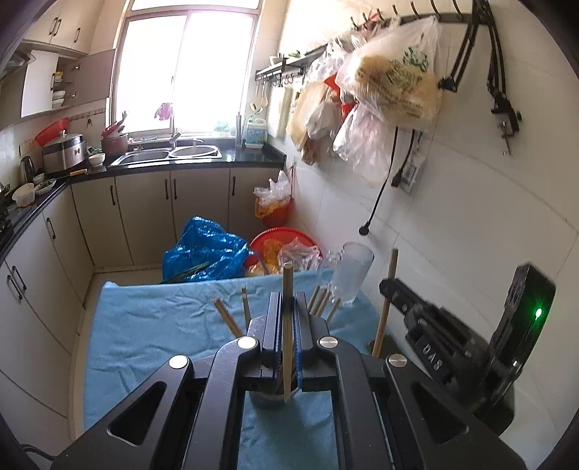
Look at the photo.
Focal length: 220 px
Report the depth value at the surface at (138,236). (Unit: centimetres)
126.2 centimetres, roughly.
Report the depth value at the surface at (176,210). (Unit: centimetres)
128.2 centimetres, roughly.
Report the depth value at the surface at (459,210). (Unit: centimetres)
42.5 centimetres, roughly.
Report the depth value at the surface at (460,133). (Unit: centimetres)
37.5 centimetres, roughly.
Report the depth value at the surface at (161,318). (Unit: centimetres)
41.7 centimetres, roughly.
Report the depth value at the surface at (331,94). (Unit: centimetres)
66.1 centimetres, roughly.
